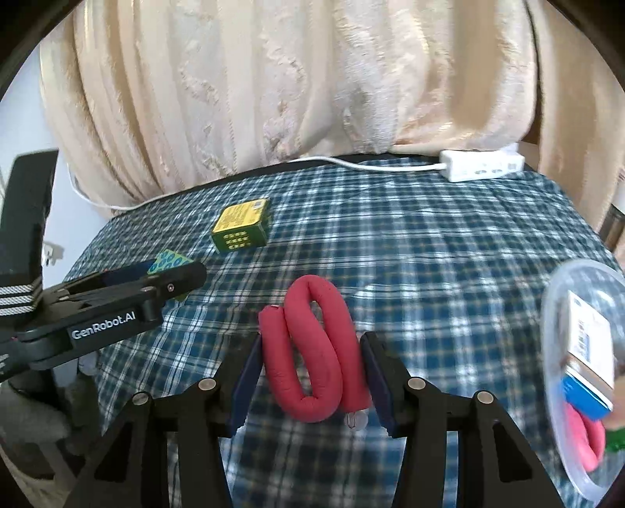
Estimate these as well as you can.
Which one's further back, the surface at (290,242) or the folded red foam roller @ (313,352)? Answer in a sentence.

For the surface at (290,242) versus the folded red foam roller @ (313,352), the deeper object is the surface at (290,242).

What distance separates the surface at (193,160) from the camera in cm? A rough figure will do. Answer in a sentence.

The camera sees the surface at (193,160) at a depth of 45 centimetres.

How far apart are the surface at (421,406) and the folded red foam roller @ (313,352) in real space, point to point in cm? A rough figure will do. Answer in a sentence.

Measured point to point, the surface at (421,406) and the folded red foam roller @ (313,352) are 6 centimetres apart.

Quick check: how far is the surface at (193,160) from the surface at (501,188) in cm? A rough figure will do. Answer in a sentence.

A straight line from the surface at (193,160) to the surface at (501,188) would be 61 centimetres long.

does the camera sit more than 13 centimetres from the surface at (362,384)
True or false?

false

Determine whether the surface at (508,287) is located at a distance greater than 30 centimetres from the camera. True or false?

false

